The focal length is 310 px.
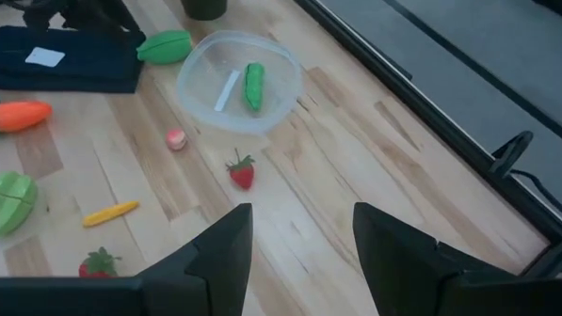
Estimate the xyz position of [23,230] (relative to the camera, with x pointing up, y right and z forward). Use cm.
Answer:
(-8.9, -31.6, 36.2)

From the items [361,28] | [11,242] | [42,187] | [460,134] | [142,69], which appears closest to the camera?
[11,242]

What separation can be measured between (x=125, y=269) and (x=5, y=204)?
15.9cm

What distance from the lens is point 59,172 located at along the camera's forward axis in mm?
403

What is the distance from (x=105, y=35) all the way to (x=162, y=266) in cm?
45.5

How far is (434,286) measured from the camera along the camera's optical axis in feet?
0.199

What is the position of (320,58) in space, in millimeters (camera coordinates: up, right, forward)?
(176, 70, 546)

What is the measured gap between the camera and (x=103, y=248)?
35.3 cm

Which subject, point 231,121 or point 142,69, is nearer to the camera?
point 231,121

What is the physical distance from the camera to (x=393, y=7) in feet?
7.092

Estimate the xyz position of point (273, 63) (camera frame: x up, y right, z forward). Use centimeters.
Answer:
(15.4, -1.3, 49.9)

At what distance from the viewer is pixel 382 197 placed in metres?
0.421

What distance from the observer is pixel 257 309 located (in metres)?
0.341

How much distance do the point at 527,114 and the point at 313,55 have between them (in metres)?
1.799

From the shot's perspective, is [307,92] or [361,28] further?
[361,28]

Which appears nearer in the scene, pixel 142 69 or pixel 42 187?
pixel 42 187

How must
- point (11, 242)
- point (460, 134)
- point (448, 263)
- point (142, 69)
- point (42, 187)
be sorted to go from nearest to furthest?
point (448, 263) → point (11, 242) → point (42, 187) → point (460, 134) → point (142, 69)

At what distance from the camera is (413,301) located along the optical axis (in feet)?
0.225

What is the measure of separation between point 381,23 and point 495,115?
0.924 meters

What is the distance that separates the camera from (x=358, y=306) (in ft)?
1.152

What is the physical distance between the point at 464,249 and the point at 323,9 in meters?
0.476

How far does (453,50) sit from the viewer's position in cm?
197.5

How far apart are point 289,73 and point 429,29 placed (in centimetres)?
198.4
